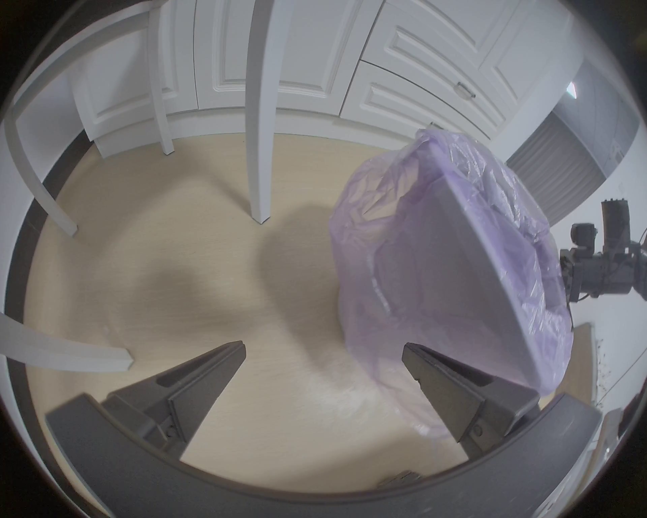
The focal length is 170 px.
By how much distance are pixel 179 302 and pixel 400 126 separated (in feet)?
2.536

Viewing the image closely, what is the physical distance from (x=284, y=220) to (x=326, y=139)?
1.277ft

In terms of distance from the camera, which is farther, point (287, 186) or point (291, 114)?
point (291, 114)

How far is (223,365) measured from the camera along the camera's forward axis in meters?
0.071

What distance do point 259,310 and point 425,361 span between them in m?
0.227

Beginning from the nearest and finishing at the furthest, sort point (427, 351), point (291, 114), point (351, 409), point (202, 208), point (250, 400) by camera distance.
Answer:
1. point (427, 351)
2. point (250, 400)
3. point (351, 409)
4. point (202, 208)
5. point (291, 114)

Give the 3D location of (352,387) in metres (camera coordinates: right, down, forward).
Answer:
(0.044, 0.194, 0.226)

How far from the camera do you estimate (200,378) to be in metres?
0.052

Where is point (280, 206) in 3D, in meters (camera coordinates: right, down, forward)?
(-0.086, -0.108, 0.339)

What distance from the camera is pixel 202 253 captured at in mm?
254

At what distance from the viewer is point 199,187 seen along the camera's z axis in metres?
0.309

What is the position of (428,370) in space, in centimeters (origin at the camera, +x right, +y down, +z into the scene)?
(4.9, 5.1, 6.5)

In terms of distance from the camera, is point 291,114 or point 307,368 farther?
point 291,114

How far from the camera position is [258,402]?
0.188 m

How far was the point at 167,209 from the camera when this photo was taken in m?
0.267

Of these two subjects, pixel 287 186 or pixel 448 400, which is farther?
pixel 287 186

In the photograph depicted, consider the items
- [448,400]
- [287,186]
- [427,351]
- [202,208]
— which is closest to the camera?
[448,400]

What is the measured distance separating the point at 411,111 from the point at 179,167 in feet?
2.325

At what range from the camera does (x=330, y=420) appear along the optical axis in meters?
0.197

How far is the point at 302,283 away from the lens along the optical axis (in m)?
0.280

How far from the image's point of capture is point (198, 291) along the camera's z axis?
229 mm

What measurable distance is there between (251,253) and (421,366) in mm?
274

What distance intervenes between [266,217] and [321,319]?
0.203 meters
